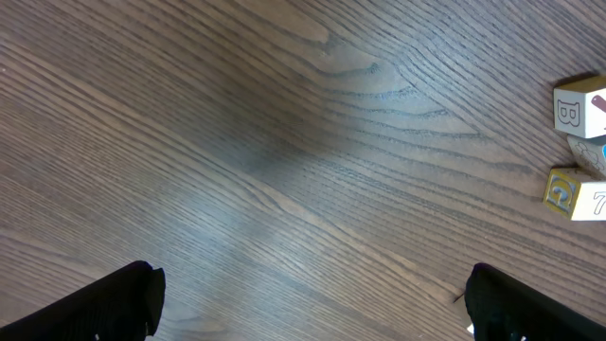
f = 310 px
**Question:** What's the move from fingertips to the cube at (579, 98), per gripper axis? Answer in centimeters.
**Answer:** 17.5 centimetres to the right / 2.9 centimetres up / 12.3 centimetres forward

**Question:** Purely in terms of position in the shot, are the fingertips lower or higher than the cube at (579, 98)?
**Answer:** lower

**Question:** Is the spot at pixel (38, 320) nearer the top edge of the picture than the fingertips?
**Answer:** no

